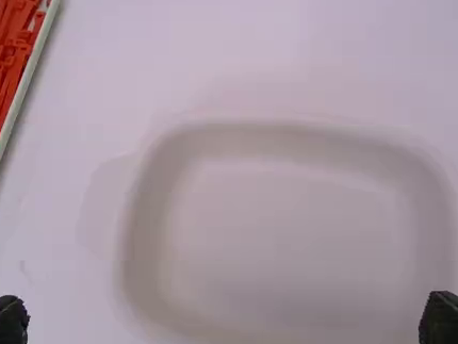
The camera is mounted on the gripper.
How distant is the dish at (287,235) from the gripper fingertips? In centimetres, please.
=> approximately 17.4 cm
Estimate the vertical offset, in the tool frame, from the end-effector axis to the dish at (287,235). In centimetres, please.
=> down by 8.3 cm
